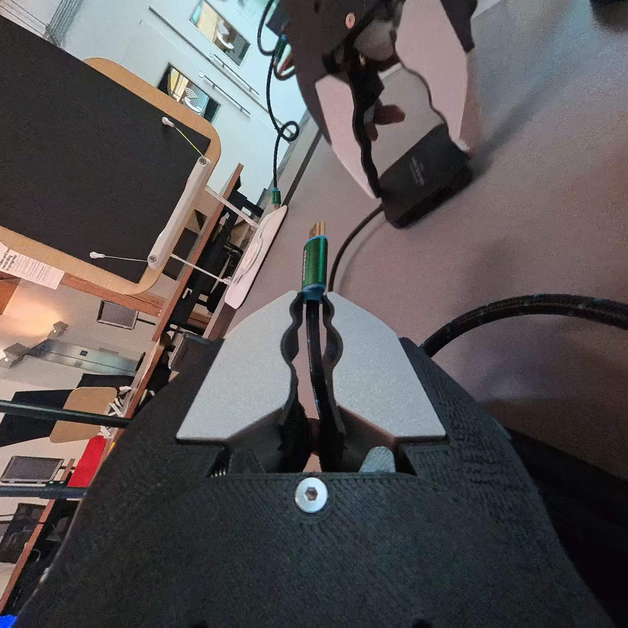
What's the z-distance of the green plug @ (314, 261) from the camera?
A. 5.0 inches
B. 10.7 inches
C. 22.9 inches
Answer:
A.
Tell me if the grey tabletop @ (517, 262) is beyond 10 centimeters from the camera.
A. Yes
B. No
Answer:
A.
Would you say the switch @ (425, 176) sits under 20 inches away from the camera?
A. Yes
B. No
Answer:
A.
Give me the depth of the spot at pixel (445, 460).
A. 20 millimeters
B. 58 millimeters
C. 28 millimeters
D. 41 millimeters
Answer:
B.
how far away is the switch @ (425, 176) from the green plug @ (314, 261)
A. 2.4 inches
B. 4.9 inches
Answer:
B.
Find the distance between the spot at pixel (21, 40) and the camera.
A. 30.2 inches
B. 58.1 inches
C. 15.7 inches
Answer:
C.
